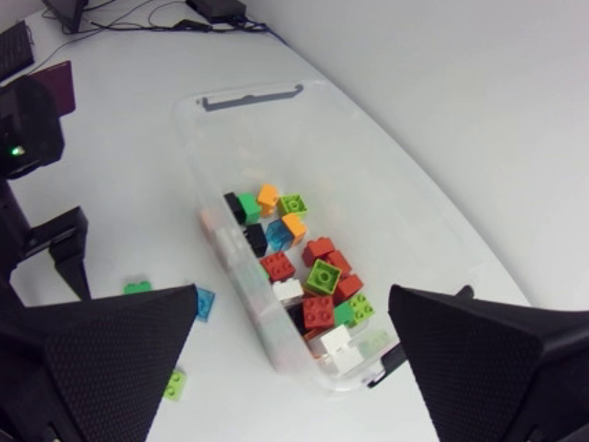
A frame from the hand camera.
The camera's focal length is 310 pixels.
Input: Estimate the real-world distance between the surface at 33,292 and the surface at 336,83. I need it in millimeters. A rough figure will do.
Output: 734 millimeters
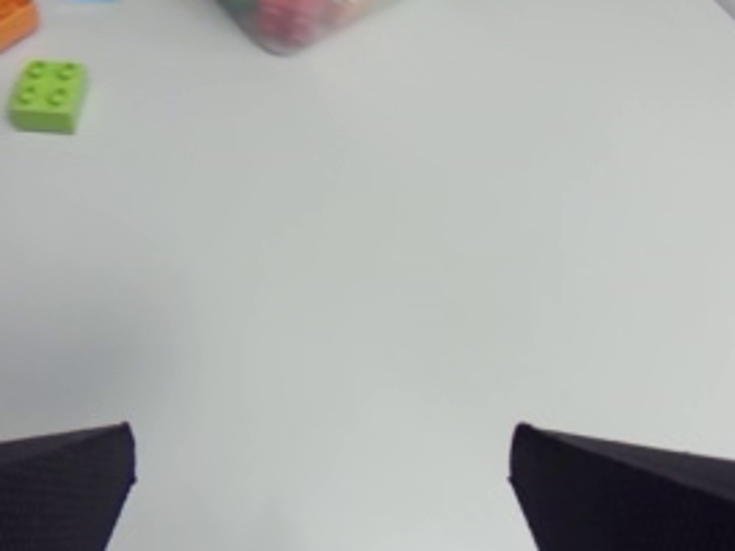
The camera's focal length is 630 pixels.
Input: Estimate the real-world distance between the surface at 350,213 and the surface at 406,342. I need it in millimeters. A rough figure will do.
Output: 69 millimeters
